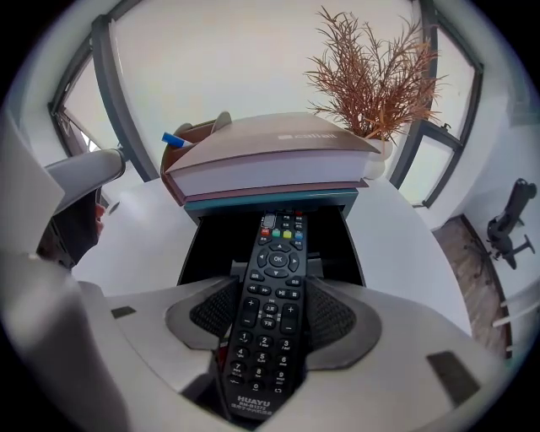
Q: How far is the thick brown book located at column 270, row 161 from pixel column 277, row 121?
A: 115 millimetres
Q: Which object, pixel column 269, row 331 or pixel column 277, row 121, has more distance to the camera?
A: Pixel column 277, row 121
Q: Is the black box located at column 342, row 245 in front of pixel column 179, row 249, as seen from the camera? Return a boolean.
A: True
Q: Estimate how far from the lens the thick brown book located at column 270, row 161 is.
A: 81 millimetres
